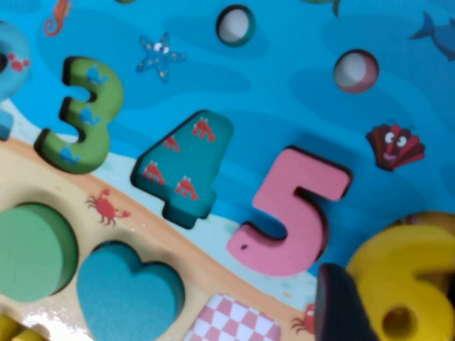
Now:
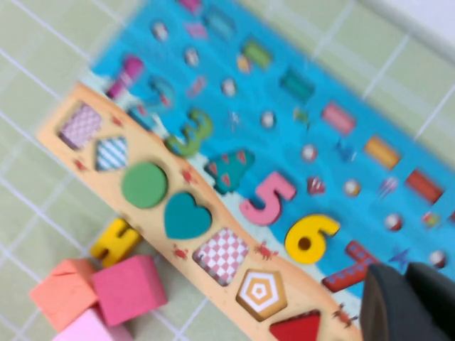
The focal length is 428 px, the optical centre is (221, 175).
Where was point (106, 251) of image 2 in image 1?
out of view
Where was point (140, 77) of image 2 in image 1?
out of view
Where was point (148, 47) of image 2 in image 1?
out of view
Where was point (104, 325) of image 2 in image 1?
out of view
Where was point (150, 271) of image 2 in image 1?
out of view
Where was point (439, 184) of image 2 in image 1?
out of view
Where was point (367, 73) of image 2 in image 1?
out of view
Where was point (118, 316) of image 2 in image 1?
out of view
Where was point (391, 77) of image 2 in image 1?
out of view
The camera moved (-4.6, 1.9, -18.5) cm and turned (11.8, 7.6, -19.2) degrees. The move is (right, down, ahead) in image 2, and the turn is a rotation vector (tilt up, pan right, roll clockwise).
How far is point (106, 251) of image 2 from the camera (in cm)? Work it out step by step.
Match in image 1: out of view, so can't triangulate
Depth by eye ~ 34.7 cm
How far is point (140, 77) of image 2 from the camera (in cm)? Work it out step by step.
Match in image 1: out of view, so can't triangulate
Depth by eye ~ 36.5 cm
